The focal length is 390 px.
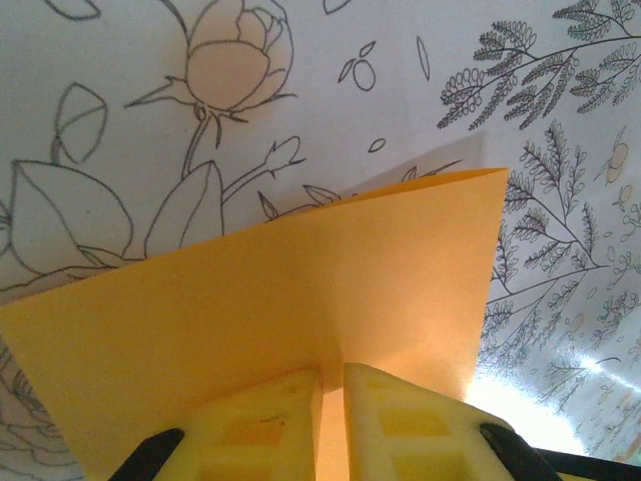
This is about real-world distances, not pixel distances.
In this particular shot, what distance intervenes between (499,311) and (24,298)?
0.402 feet

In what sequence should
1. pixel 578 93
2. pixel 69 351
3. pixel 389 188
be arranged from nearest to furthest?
pixel 69 351 < pixel 389 188 < pixel 578 93

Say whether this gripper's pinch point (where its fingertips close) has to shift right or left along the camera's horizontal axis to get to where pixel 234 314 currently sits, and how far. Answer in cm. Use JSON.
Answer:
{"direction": "left", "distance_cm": 1.8}

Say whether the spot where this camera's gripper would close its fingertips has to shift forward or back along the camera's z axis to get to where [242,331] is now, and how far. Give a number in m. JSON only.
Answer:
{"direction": "back", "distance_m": 0.018}

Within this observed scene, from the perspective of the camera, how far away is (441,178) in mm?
89

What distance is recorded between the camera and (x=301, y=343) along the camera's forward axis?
0.275 ft

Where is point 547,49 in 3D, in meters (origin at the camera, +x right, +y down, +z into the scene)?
(0.055, -0.047, 0.095)

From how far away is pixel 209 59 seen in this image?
0.190 feet

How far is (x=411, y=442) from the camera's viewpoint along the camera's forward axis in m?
0.059

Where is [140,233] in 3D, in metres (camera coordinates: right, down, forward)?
(-0.029, -0.001, 0.061)

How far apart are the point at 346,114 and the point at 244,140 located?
20 millimetres

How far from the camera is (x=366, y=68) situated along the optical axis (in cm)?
7.1

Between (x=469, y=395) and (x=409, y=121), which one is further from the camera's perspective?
(x=469, y=395)

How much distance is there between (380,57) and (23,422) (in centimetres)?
8.7

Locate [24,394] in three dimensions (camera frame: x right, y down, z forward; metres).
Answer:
(-0.047, 0.024, 0.061)

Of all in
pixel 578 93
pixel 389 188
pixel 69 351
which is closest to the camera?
pixel 69 351

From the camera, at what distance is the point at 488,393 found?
0.464ft

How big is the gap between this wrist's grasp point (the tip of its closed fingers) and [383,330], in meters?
0.018

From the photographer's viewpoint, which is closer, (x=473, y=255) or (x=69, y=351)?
(x=69, y=351)

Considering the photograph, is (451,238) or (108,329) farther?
(451,238)

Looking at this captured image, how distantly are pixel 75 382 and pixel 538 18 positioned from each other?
0.394 feet

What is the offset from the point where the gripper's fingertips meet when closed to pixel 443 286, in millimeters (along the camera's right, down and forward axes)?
(29, -23, 7)

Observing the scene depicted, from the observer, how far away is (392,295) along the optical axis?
0.302ft

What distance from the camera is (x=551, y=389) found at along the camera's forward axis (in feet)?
0.563

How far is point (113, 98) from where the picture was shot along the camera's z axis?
0.053m

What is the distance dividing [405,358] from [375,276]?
1.21 inches
